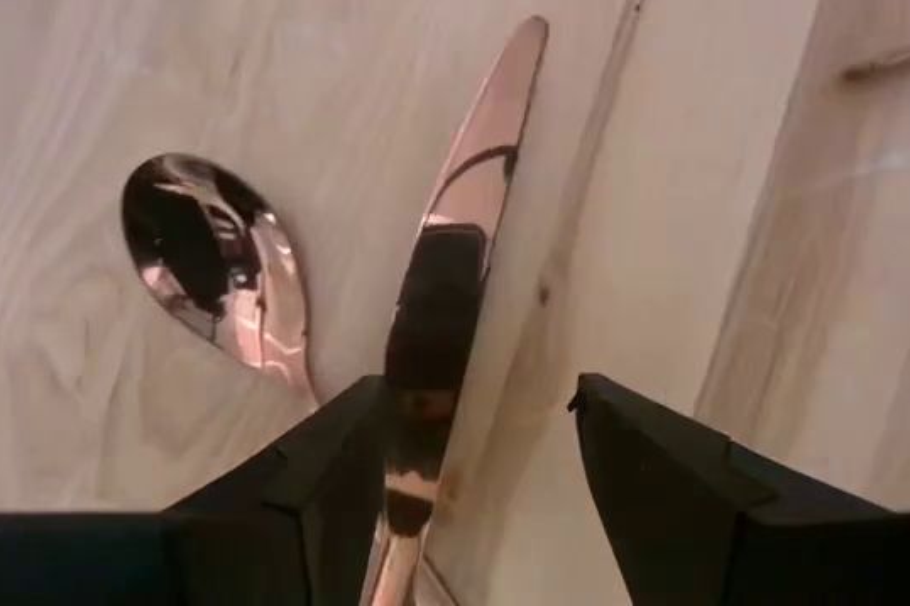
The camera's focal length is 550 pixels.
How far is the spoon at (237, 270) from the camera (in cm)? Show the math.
True size ~ 3.4 cm
Edges: (192, 331), (277, 217)
Size in the image = sqrt((277 - 192)**2 + (331 - 217)**2) = 142 px
Distance from the camera = focal length * true size / size in the image = 550 * 3.4 / 142 = 13.2 cm
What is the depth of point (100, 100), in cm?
14.1
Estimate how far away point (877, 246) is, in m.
0.139
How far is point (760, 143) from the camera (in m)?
0.140
